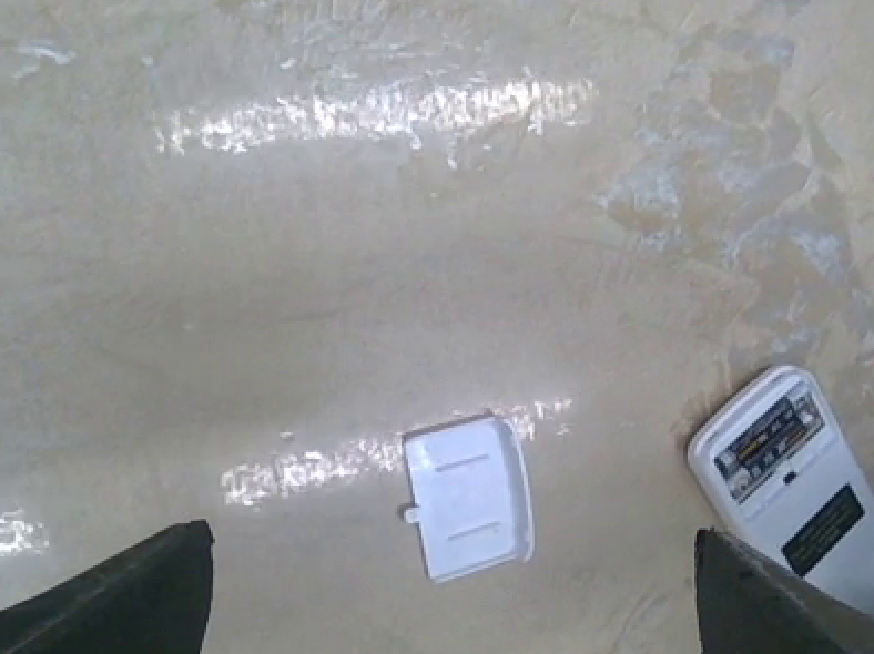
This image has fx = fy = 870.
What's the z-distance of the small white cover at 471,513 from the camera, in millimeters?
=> It's about 277 mm away.
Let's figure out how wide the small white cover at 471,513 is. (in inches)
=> Approximately 1.6 in.
